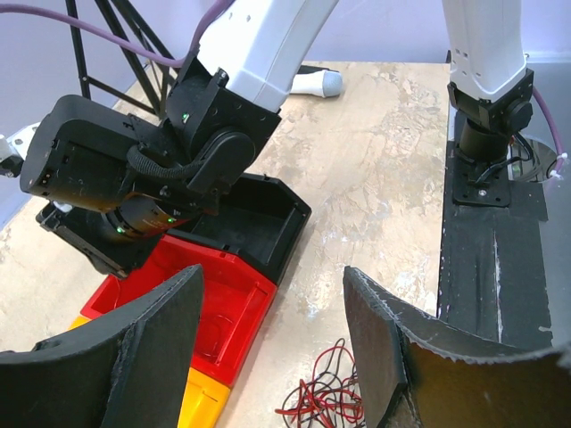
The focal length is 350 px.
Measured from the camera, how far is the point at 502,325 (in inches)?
14.56

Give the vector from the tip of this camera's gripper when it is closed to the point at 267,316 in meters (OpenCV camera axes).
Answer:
(-0.021, 0.097, 0.277)

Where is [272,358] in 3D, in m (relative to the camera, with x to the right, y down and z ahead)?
(-0.021, 0.161, 0.394)

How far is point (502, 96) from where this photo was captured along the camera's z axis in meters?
0.393

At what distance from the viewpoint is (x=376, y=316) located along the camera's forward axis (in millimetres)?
94

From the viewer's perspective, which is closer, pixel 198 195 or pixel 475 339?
pixel 475 339

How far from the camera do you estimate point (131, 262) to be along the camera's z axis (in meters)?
0.332

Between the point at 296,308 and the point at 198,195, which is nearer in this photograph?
the point at 198,195

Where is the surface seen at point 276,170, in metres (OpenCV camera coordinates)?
(-0.025, -0.076, 0.574)

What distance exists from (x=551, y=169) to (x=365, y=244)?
0.285m

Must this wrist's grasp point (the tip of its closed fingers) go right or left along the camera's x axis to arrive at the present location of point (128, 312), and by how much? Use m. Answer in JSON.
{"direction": "left", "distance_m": 0.036}

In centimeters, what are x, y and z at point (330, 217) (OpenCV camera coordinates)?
(5.6, 0.0, 50.0)

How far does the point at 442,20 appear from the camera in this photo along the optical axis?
651 millimetres

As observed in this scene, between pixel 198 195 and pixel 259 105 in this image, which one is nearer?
pixel 259 105

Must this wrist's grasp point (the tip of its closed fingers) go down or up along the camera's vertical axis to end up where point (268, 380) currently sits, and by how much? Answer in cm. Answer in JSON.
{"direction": "down", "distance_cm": 15.5}

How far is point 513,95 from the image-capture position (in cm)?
39.6

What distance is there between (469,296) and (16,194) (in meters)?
0.762

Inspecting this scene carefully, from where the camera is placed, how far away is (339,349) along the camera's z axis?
389mm

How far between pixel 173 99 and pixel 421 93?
20.33 inches

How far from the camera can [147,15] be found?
0.826 m

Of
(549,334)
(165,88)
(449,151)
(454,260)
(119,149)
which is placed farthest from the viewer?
(165,88)

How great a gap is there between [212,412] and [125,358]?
0.314m

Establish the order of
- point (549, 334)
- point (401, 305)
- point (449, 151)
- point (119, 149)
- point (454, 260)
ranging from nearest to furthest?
point (401, 305) → point (119, 149) → point (549, 334) → point (454, 260) → point (449, 151)

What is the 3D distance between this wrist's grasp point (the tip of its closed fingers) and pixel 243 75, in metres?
0.142

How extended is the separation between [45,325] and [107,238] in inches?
10.39

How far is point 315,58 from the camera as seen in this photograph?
2.560 feet

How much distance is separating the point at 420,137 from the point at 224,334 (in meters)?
0.427
